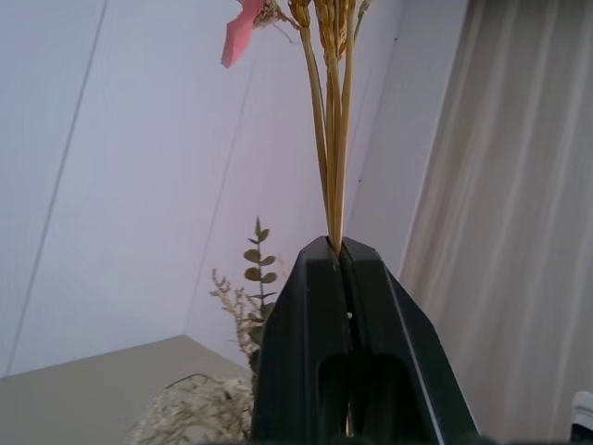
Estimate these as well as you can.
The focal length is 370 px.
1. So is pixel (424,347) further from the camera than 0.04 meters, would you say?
Yes.
